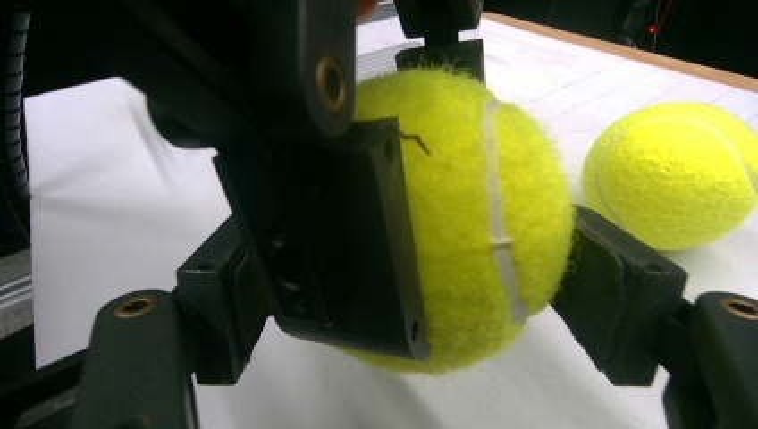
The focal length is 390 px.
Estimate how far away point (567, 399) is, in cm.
13.6
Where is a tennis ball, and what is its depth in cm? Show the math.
Pixel: (669, 174)
Opposite edges: (670, 104), (670, 249)
Apparent size = 249 - 104 = 145 px
Real size ≈ 6.2 cm
Distance from the camera = focal length × real size / apparent size = 390 × 6.2 / 145 = 16.7 cm
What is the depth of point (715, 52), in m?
1.33
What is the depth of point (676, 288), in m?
0.06
